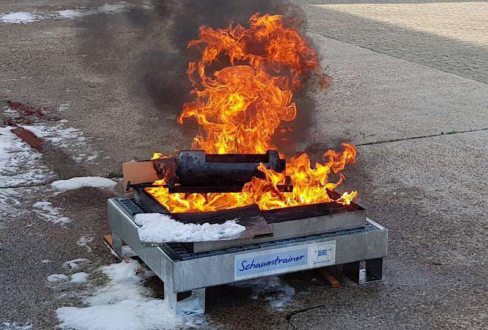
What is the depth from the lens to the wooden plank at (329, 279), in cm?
355.7
